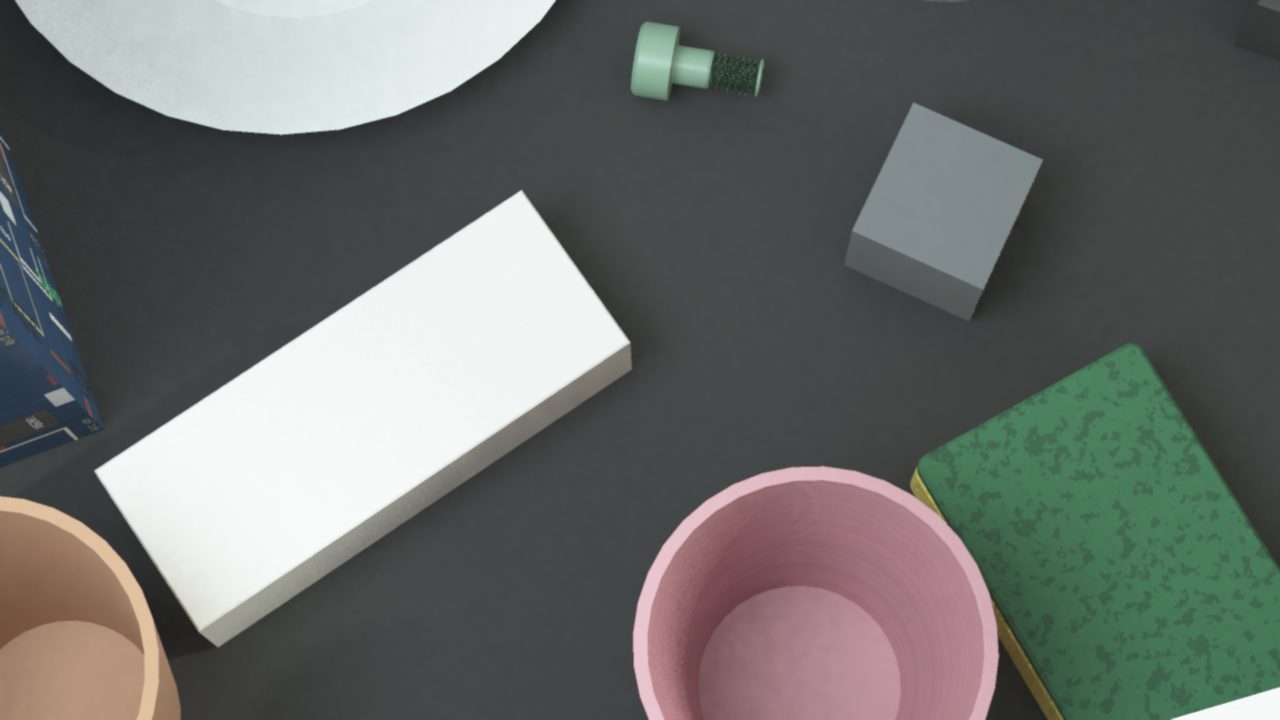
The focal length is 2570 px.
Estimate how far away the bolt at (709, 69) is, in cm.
66.3
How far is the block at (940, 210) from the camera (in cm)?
64.6
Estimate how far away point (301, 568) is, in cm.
61.3
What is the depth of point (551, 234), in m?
0.627
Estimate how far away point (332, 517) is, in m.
0.611
